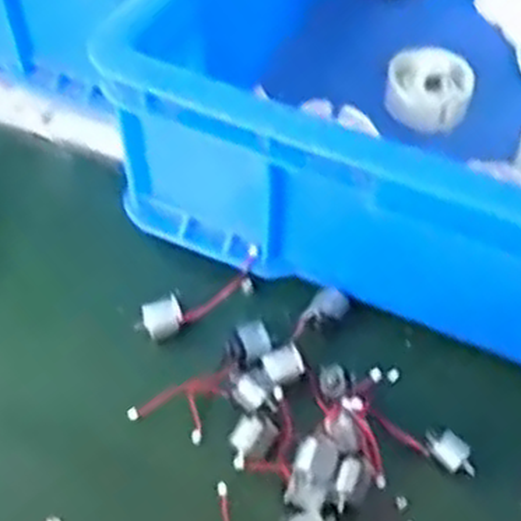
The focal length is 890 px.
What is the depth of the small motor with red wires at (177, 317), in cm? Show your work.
Edge pixels: (140, 325), (254, 263)
True size ≈ 7.1 cm
Size in pixels = √((254 − 140)² + (325 − 263)²) = 130 px
Depth = focal length × true size / size in pixels = 890 × 7.1 / 130 = 48.6 cm
